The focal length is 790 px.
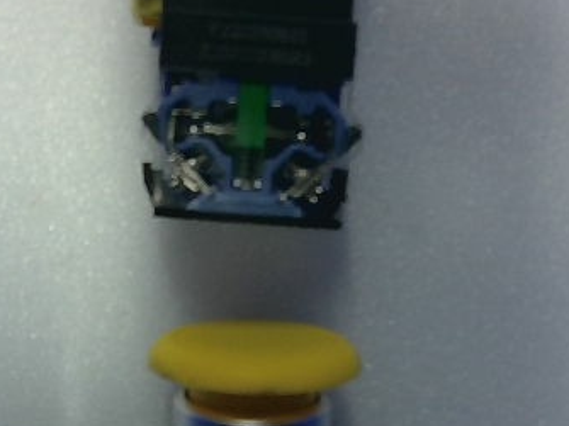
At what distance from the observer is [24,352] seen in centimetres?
15.8

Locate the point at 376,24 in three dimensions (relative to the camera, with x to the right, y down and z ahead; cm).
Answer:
(1.8, -3.8, 16.6)

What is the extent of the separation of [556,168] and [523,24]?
3.0cm

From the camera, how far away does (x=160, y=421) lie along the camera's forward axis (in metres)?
0.161

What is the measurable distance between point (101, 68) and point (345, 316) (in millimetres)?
71

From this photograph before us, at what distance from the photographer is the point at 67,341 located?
15.9cm

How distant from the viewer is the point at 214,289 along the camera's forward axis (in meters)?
0.162

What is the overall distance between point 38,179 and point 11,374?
0.041 meters

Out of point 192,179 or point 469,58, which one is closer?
point 192,179

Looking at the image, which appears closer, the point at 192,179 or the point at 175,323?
the point at 192,179

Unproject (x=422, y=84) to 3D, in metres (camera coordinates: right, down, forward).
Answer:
(0.028, -0.026, 0.167)

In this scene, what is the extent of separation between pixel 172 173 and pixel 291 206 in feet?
0.069

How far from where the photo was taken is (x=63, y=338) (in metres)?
0.159

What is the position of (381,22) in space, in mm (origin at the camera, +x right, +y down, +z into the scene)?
(19, -38, 166)

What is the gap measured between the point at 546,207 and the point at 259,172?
0.068 metres

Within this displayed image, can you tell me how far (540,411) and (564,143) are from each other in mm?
56

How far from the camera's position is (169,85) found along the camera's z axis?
133 mm

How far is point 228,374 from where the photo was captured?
13.7cm

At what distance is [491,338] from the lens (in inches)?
6.66

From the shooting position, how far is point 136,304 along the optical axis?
16.1 centimetres

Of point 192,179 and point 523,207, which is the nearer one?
point 192,179
